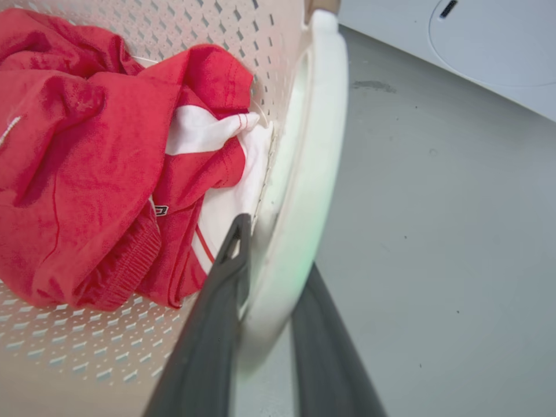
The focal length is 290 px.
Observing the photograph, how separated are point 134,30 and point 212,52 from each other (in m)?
0.081

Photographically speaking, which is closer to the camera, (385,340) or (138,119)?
(138,119)

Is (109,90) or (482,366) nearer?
(109,90)

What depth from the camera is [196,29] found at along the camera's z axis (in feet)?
0.685

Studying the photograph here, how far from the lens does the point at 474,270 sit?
0.987 ft

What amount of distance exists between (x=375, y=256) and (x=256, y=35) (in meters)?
0.233

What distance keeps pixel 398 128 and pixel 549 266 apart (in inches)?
8.09

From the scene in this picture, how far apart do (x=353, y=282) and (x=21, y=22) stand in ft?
1.217

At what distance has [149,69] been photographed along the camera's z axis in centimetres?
22.3

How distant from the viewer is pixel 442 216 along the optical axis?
0.307 m

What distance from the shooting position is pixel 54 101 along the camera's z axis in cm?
18.2

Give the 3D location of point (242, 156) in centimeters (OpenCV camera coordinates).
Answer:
(-2.9, -4.2, 23.0)

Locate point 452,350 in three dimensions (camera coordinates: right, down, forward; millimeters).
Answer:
(170, 139, 290)

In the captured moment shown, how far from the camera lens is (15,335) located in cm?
15.6

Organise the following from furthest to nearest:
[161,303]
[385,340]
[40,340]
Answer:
[385,340], [161,303], [40,340]

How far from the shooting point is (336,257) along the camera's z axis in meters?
0.306

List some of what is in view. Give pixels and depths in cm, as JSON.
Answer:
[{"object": "white appliance", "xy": [526, 58], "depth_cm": 22.5}]

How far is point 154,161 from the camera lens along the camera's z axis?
20.4 centimetres
